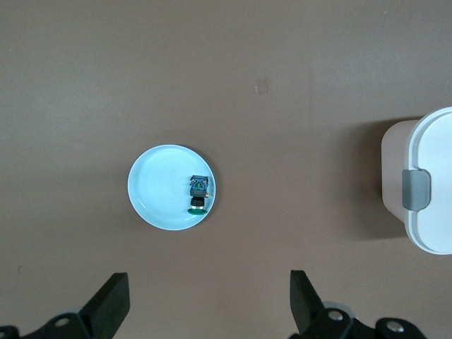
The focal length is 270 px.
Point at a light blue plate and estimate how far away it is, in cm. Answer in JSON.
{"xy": [160, 174], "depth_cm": 57.6}
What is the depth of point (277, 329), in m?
0.640
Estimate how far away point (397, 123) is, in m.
0.515
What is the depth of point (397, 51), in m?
0.521
